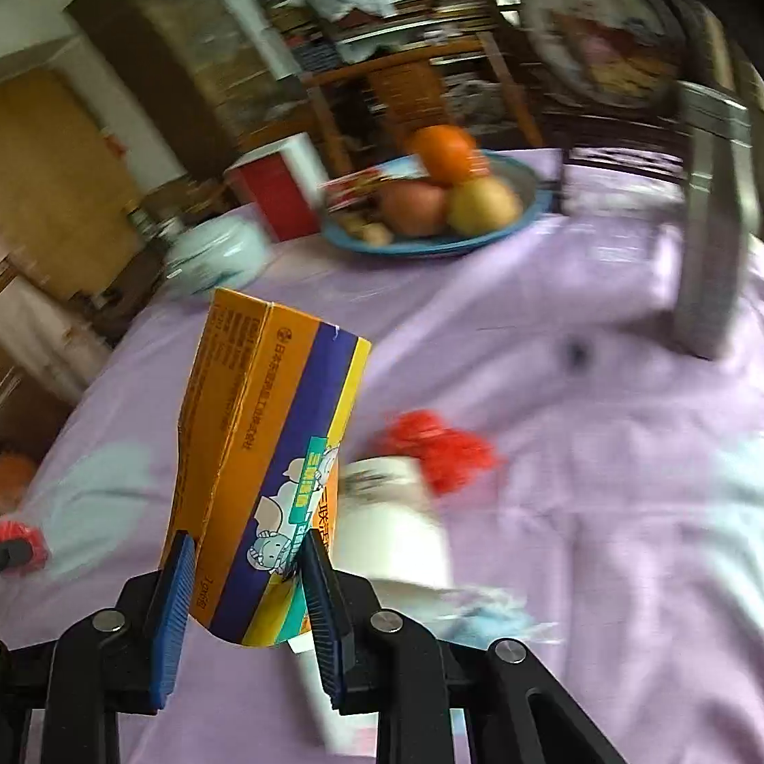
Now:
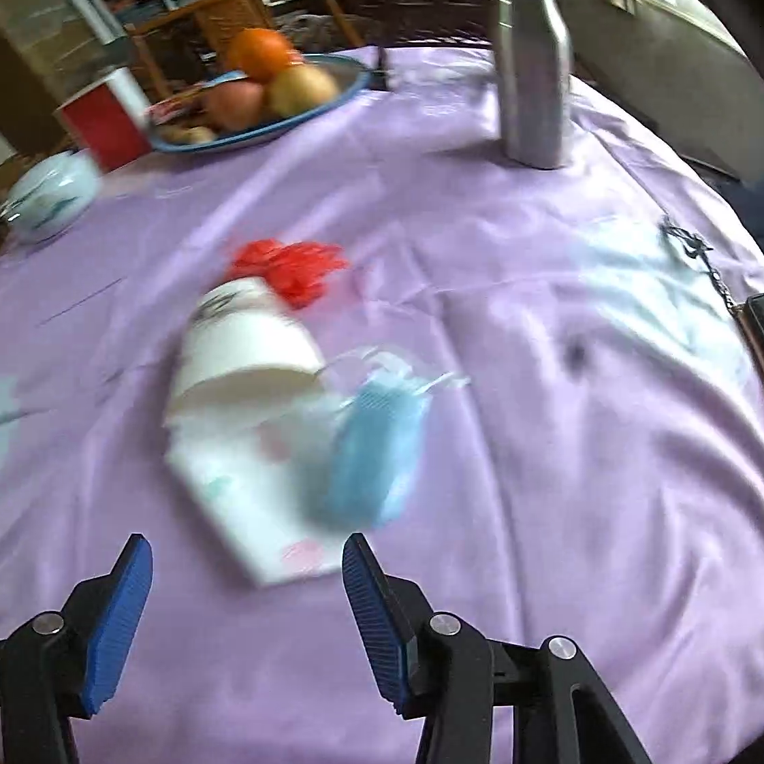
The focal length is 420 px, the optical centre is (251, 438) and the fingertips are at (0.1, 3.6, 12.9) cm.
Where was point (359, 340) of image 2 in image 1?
[486, 550]
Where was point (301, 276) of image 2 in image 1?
[451, 468]
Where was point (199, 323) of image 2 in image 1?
[343, 498]
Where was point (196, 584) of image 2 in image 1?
[275, 727]
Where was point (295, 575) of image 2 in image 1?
[362, 753]
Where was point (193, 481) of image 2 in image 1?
[300, 649]
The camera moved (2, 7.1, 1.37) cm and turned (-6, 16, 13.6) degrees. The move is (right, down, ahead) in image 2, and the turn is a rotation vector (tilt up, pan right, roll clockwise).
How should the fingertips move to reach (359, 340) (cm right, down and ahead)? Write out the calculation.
Match in image 1: (486, 550)
Lens distortion: too large to triangulate
Depth ≈ 23.4 cm
Right of the camera ≈ 6.3 cm
Down from the camera ≈ -5.7 cm
From the fingertips = (right, down, depth) − fingertips = (6.3, -5.7, 23.4) − (0.1, 3.6, 12.9) = (6.2, -9.3, 10.5) cm
Between the fingers? no
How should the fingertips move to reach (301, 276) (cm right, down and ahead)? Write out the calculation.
Match in image 1: (451, 468)
Lens distortion: too large to triangulate
Depth ≈ 23.8 cm
Right of the camera ≈ 3.0 cm
Down from the camera ≈ -9.8 cm
From the fingertips = (right, down, depth) − fingertips = (3.0, -9.8, 23.8) − (0.1, 3.6, 12.9) = (2.9, -13.4, 10.9) cm
Between the fingers? no
